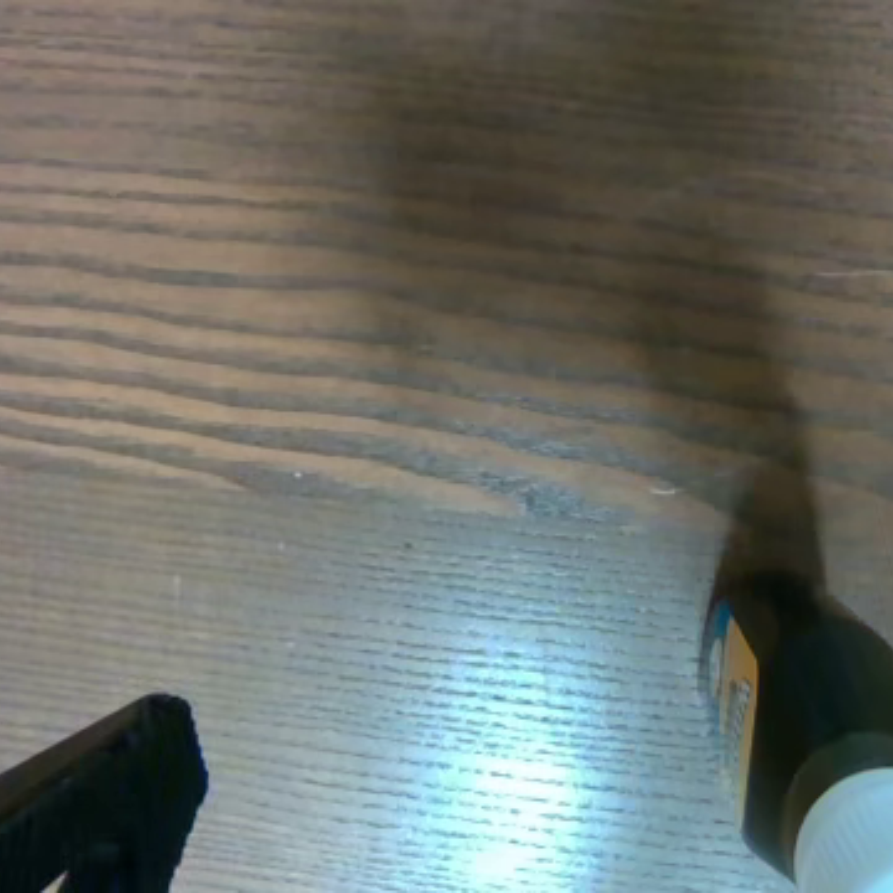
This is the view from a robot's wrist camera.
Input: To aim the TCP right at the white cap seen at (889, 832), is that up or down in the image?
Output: Down
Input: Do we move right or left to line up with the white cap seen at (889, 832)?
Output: Right
